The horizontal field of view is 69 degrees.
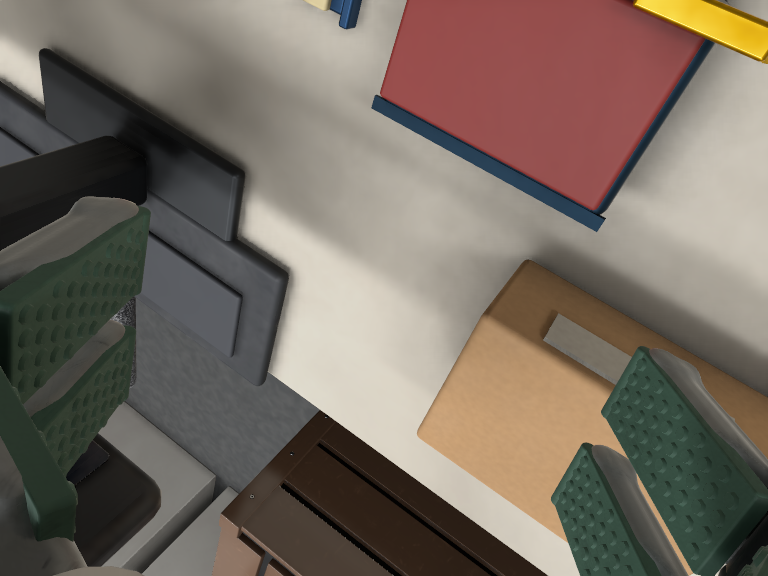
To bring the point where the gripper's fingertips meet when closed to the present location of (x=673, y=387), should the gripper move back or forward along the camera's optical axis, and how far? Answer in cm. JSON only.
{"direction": "back", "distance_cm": 1.9}

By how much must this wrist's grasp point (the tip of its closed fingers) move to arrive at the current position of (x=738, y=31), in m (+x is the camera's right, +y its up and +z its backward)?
(0.149, 0.126, -0.098)

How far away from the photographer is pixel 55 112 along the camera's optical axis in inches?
24.17

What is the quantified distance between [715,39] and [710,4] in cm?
1.4

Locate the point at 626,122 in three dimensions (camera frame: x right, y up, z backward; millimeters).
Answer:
(124, 85, -286)

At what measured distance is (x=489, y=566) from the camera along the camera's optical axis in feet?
2.302

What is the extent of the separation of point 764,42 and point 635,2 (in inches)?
2.15

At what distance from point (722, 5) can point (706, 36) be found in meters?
0.012

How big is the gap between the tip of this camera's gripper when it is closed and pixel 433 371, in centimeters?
39.5

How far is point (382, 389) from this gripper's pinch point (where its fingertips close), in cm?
44.4

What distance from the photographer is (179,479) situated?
253.0cm

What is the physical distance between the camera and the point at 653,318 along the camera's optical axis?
1.278ft

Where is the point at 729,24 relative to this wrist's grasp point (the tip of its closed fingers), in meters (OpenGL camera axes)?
(0.146, 0.130, -0.099)

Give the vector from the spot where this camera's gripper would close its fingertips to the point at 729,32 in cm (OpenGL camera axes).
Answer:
(14.7, 12.7, -10.0)

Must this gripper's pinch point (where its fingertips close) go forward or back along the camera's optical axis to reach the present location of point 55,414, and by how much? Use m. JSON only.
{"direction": "back", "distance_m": 0.034}

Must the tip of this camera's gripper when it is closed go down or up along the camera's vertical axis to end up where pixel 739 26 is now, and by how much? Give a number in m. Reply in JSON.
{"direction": "up", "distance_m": 0.128}

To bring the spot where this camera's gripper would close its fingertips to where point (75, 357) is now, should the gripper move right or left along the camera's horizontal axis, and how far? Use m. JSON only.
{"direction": "left", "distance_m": 0.061}

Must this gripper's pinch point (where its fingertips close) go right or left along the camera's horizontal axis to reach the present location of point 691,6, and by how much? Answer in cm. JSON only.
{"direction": "right", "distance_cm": 13.2}

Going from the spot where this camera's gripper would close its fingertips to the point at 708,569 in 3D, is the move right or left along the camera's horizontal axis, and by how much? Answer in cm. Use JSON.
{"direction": "right", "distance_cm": 5.8}

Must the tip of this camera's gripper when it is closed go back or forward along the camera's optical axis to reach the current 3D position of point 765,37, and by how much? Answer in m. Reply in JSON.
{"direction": "forward", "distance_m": 0.095}
